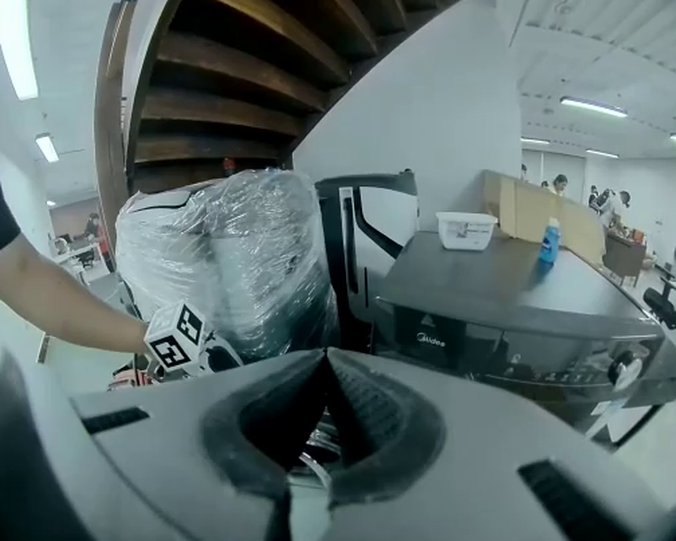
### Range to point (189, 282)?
~34.8 cm.

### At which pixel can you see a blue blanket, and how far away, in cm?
I don't see any blue blanket in this image.

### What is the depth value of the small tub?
~48.8 cm.

